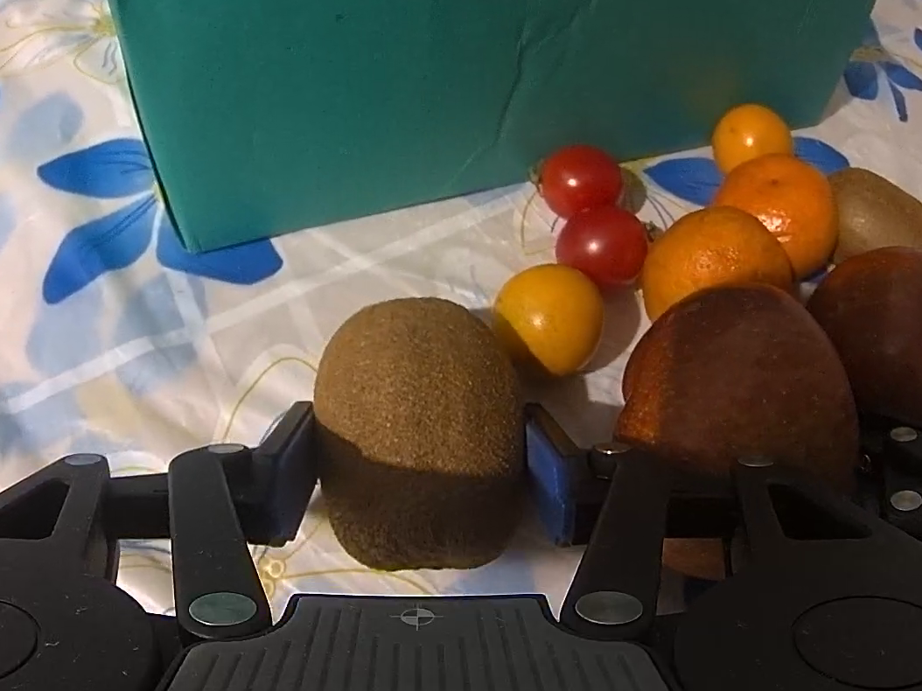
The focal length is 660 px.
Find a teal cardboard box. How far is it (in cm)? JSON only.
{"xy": [457, 34], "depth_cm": 16.1}
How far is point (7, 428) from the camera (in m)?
0.156
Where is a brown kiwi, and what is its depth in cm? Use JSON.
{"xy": [417, 410], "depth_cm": 12.4}
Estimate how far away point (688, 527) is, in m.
0.087
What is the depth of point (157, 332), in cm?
17.9
